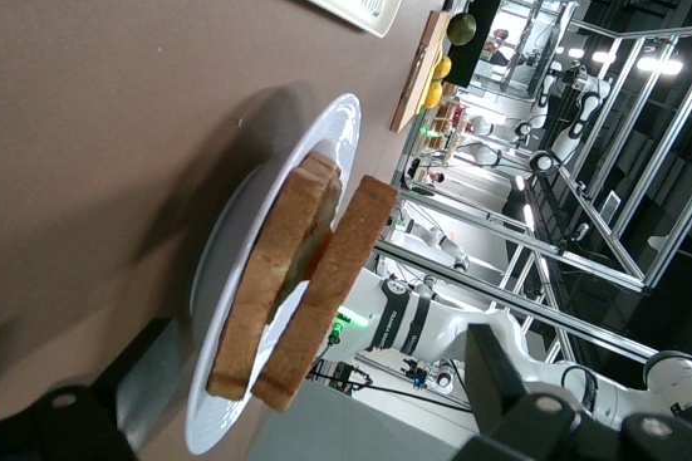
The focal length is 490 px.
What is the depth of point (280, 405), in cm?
22.2
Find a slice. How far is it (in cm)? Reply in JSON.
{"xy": [364, 219], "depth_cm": 22.4}
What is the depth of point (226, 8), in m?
0.182
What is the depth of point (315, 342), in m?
0.223
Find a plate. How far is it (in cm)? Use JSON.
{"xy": [214, 413], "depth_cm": 26.3}
